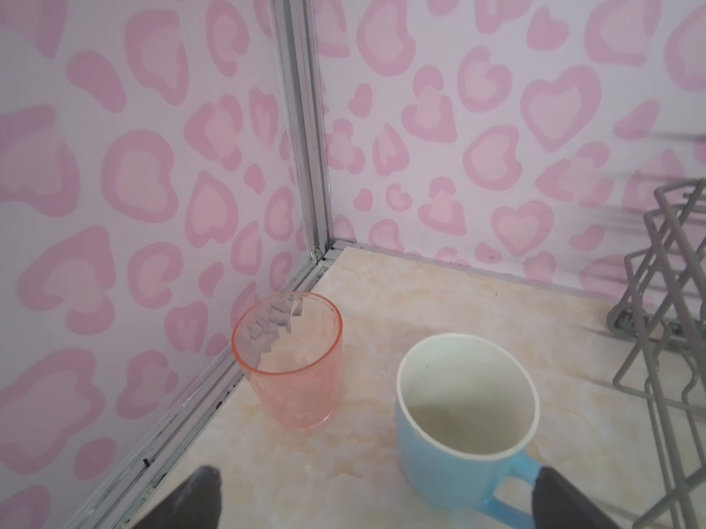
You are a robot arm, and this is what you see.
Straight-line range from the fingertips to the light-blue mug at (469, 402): 7.1 inches.
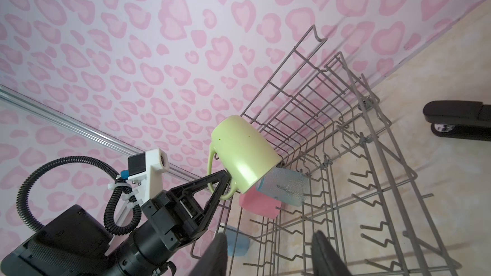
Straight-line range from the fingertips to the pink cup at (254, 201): 16.3 inches.
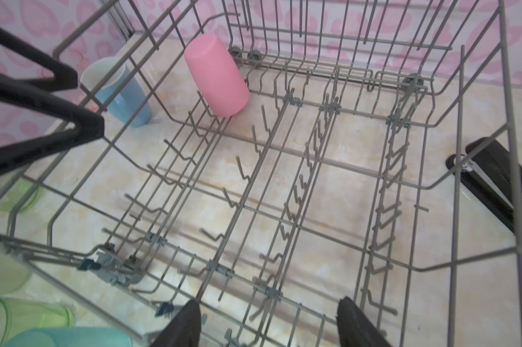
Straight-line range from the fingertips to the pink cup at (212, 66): 12.9 inches.
